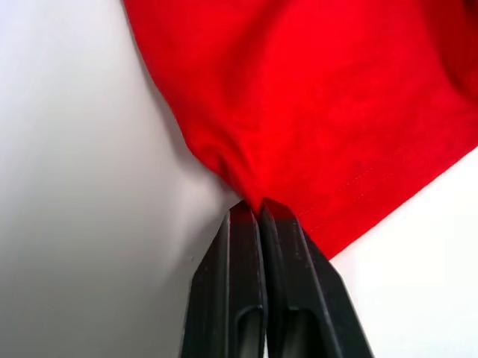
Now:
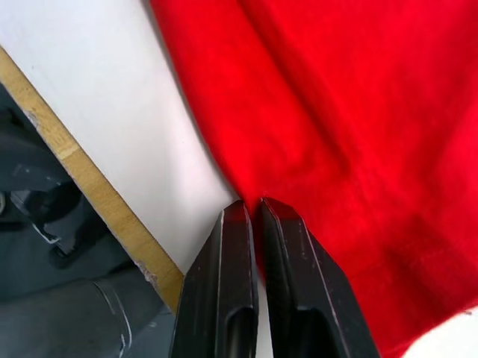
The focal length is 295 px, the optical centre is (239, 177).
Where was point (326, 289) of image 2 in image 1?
on the gripper
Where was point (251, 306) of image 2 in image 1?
on the gripper
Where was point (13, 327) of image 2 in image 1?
out of view
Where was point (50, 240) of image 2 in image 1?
out of view
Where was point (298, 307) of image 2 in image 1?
on the gripper
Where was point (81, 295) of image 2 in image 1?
out of view
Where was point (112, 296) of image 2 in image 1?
out of view
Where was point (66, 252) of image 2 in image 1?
out of view
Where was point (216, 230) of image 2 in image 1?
on the gripper
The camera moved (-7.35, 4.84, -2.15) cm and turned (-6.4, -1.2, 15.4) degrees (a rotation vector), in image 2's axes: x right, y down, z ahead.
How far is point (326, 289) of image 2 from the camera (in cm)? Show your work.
Match in image 1: it moves with the camera, so can't triangulate
Estimated depth ≈ 6.1 cm
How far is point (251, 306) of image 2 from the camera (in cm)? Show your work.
Match in image 1: it moves with the camera, so can't triangulate
Estimated depth ≈ 5.7 cm
